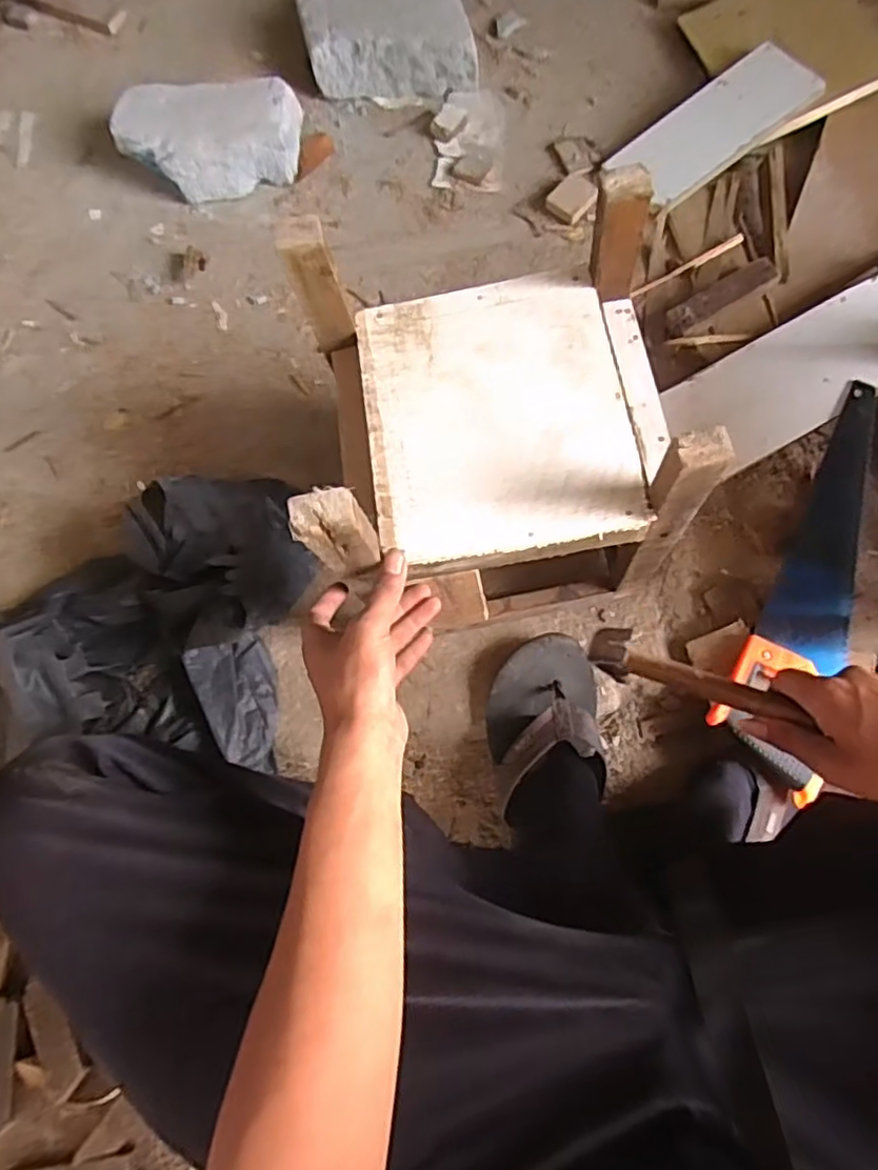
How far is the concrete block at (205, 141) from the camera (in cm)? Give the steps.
Edge pixels: (109, 131), (304, 118)
True size ≈ 24.1 cm
Apparent size = √((304 - 109)² + (131 - 118)²) = 195 px
Focal length ≈ 690 px
Depth = focal length · true size / apparent size = 690 · 24.1 / 195 = 85.3 cm
